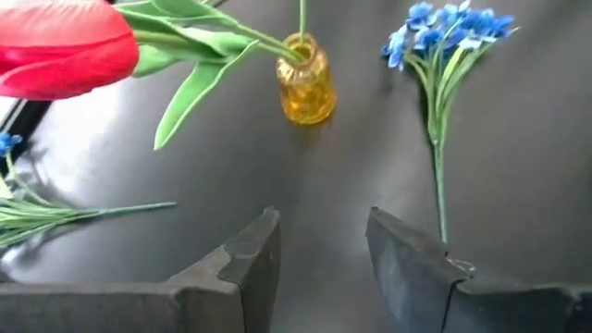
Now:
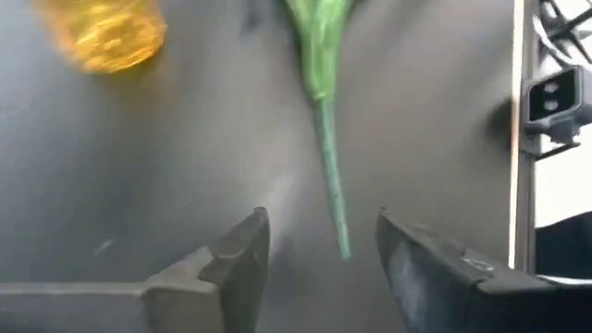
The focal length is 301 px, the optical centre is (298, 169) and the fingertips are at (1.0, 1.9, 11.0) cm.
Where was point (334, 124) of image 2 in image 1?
[442, 164]
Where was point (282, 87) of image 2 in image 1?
[409, 133]
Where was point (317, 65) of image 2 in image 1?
[435, 120]
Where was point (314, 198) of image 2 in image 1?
[425, 209]
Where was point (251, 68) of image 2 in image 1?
[386, 121]
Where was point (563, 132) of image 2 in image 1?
out of view
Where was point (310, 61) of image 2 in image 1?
[431, 117]
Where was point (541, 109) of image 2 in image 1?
out of view
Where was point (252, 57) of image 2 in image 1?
[388, 113]
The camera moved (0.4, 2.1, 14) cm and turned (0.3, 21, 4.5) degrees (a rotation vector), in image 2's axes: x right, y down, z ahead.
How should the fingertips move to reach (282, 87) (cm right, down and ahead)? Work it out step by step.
In image 1: (409, 133)
Lens distortion: small
Without the rotation = (409, 133) rotated by (-0.3, -21, -4.5) degrees = (291, 133)
Disparity in y = 133 - 87 = 46 px
Pixels from centre = 133 - 169 = -36 px
Depth = (focal length · move down - pixels from centre · move ahead) / disparity = (301 · 2.1 - (-36) · 14) / 46 = (632.1 - (-504)) / 46 = 1136.1 / 46 = 24.7 cm
Right of the camera = (x - centre x) · depth / focal length = (282 - 298) · 24.7 / 301 = -1.3 cm
Down from the camera = (y - centre y) · depth / focal length = (87 - 169) · 24.7 / 301 = -6.7 cm
From the fingertips = (right, down, depth) - fingertips = (-1.3, -6.7, 24.7) - (1.0, 1.9, 11.0) = (-2.3, -8.6, 13.7) cm
Between the fingers? no
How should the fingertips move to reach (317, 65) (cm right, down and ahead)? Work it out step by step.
In image 1: (435, 120)
Lens distortion: small
Without the rotation = (435, 120) rotated by (-0.3, -21, -4.5) degrees = (313, 120)
Disparity in y = 120 - 65 = 55 px
Pixels from centre = 120 - 169 = -49 px
Depth = (focal length · move down - pixels from centre · move ahead) / disparity = (301 · 2.1 - (-49) · 14) / 55 = (632.1 - (-686)) / 55 = 1318.1 / 55 = 24.0 cm
Right of the camera = (x - centre x) · depth / focal length = (317 - 298) · 24.0 / 301 = 1.5 cm
Down from the camera = (y - centre y) · depth / focal length = (65 - 169) · 24.0 / 301 = -8.3 cm
From the fingertips = (right, down, depth) - fingertips = (1.5, -8.3, 24.0) - (1.0, 1.9, 11.0) = (0.5, -10.2, 13.0) cm
Between the fingers? no
